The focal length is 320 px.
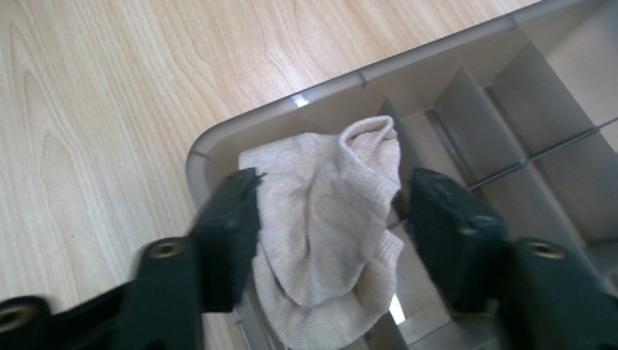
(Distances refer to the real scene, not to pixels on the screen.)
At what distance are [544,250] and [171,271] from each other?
0.248 feet

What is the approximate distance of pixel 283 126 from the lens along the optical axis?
0.570 ft

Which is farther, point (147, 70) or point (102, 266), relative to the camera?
point (147, 70)

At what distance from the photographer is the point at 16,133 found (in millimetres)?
235

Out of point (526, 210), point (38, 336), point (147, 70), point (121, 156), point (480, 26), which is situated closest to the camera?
point (38, 336)

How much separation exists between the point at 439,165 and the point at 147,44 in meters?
0.257

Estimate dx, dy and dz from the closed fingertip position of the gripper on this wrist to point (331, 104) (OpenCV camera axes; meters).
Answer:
(0.004, -0.046, 0.064)

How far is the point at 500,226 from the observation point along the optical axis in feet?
0.228

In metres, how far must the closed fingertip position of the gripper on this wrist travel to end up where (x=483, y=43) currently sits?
0.153

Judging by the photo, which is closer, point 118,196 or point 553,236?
point 553,236

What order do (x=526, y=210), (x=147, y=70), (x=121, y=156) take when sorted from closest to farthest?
(x=526, y=210)
(x=121, y=156)
(x=147, y=70)

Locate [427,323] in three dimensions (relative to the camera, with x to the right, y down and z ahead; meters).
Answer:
(0.081, 0.101, 0.215)

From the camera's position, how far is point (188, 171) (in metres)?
0.152

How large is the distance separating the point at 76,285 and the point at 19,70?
0.581ft

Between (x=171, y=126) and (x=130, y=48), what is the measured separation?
0.263 feet

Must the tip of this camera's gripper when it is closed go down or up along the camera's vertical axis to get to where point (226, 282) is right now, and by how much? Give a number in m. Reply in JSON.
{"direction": "down", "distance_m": 0.019}

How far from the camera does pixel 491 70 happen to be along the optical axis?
24.2 cm

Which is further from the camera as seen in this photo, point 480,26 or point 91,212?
point 91,212

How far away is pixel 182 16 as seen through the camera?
0.270 metres

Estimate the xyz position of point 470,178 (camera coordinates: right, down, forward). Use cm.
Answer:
(12.4, 0.3, 24.2)

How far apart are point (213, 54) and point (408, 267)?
226 millimetres

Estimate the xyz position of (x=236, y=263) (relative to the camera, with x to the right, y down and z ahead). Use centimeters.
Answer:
(-1.7, 2.1, 7.5)

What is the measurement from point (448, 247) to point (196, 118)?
0.217 metres

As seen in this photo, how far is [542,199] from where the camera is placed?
194mm

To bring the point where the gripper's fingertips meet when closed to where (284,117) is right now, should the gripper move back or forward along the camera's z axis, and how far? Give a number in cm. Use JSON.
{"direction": "forward", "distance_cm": 5.4}

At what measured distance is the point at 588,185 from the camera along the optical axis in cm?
22.2

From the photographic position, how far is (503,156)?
20.7cm
